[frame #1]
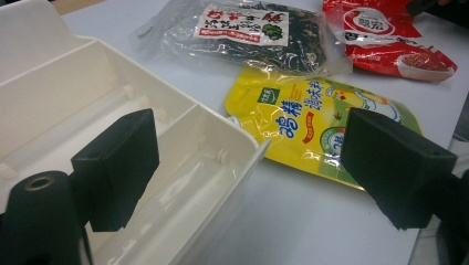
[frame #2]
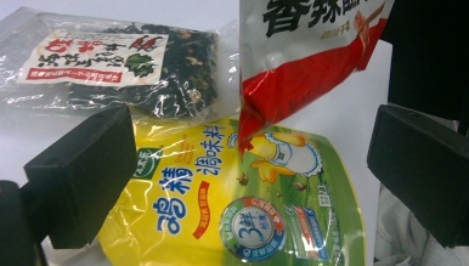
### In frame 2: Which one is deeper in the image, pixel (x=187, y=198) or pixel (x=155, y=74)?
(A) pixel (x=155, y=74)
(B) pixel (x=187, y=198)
A

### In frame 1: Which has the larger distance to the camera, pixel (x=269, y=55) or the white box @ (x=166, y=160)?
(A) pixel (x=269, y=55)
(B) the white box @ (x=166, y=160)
A

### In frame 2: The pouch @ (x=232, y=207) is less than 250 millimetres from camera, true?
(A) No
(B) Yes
B

